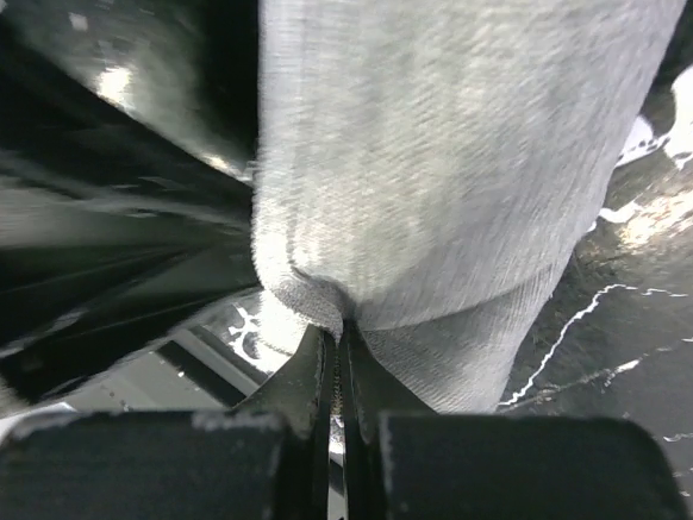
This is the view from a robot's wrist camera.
Q: Please compare the point at [444, 89] and the point at [82, 39] and say which is nearer to the camera.
A: The point at [444, 89].
Q: What depth does the camera see the point at [207, 87] at? Use inches.
A: 5.1 in.
Q: Depth of the point at [420, 345] minus depth of the point at [498, 156]? Use inches.
A: 1.4 in.
Q: Is the point at [653, 112] less than 2 in from the camera?
A: No.
Q: The point at [653, 112] from the point at [498, 156], distance? Use inches.
A: 1.3 in.
Q: What's the camera's distance to the point at [645, 349]? Use inches.
A: 5.0 in.
Q: If you stretched a string from the point at [207, 87] straight to the point at [82, 39], how long would it be? Use inches.
A: 1.7 in.
